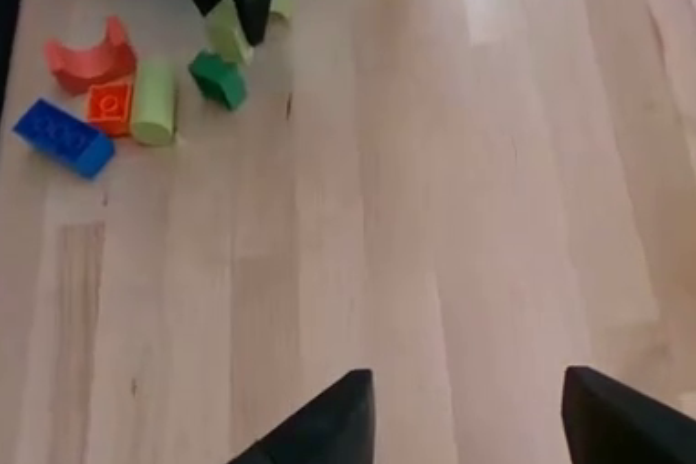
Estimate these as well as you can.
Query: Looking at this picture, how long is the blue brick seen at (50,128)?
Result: 68 millimetres
